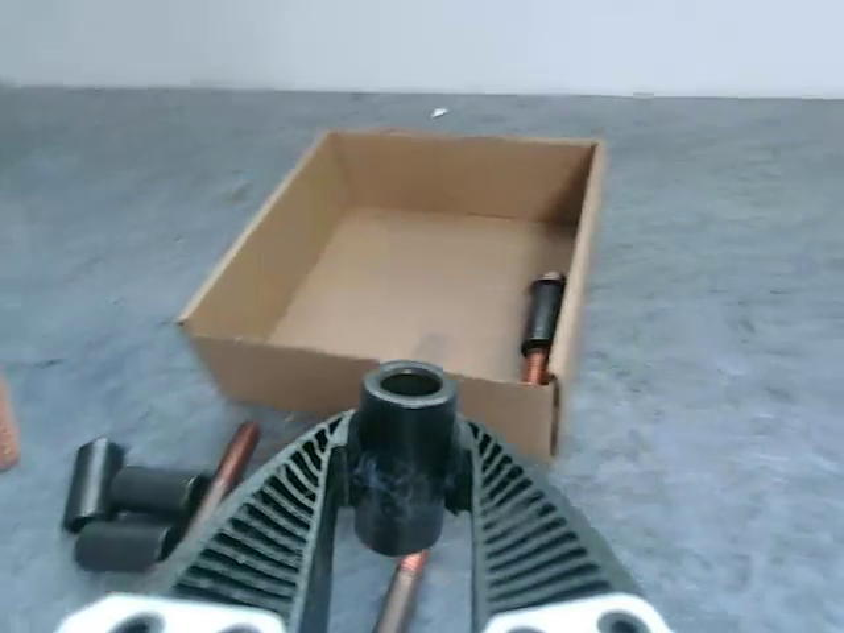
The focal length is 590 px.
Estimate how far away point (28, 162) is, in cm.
47.8
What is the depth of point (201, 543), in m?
0.084
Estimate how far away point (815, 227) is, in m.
0.303
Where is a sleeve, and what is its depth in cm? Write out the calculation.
Location: (406, 449)
Endpoints: (405, 360), (405, 554)
Size in pixels = 554 - 360 = 194 px
Actual size ≈ 3.8 cm
Depth = focal length * actual size / size in pixels = 590 * 3.8 / 194 = 11.6 cm
